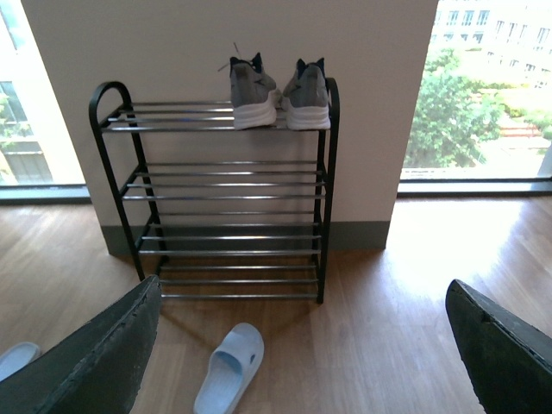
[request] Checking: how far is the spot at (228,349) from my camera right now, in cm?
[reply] 77.3
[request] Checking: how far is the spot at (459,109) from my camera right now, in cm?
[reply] 126.9
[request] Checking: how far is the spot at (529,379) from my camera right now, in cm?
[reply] 7.1
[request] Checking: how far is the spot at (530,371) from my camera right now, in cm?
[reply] 7.0
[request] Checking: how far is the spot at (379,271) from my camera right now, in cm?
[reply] 109.5
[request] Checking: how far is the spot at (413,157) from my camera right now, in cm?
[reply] 136.5
